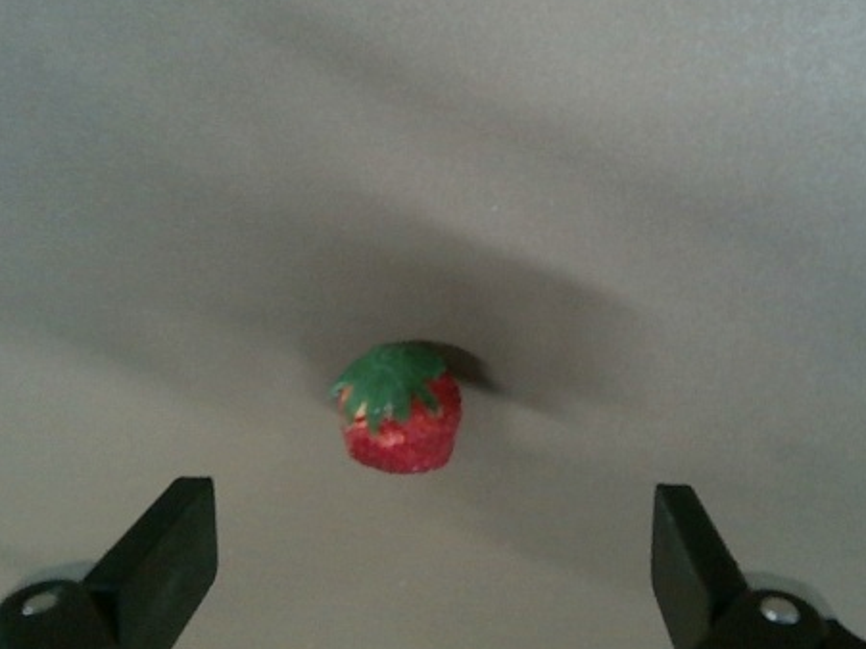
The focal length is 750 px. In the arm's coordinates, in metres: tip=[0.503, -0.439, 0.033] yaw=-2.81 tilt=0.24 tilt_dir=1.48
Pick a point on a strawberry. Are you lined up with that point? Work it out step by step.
Strawberry: pixel (396, 394)
Spot straight below the gripper: (450, 461)
Error right in the image ~ -0.012 m
Error up in the image ~ 0.020 m
Image right, in the arm's axes = (cos(yaw), sin(yaw)) = (cos(-2.81), sin(-2.81)) = (-0.946, -0.326)
Image up, in the arm's axes = (-sin(yaw), cos(yaw)) = (0.326, -0.946)
Move = error right * image right + error up * image up = -0.012 * (-0.946, -0.326) + 0.020 * (0.326, -0.946) = (0.018, -0.015) m
New position = tip + move = (0.503, -0.439) + (0.018, -0.015) = (0.521, -0.454) m
Length of the move = sqrt(0.018**2 + (-0.015)**2) = 0.023 m
Lined up (within 0.02 m)? 0.023 >= 0.02, so no
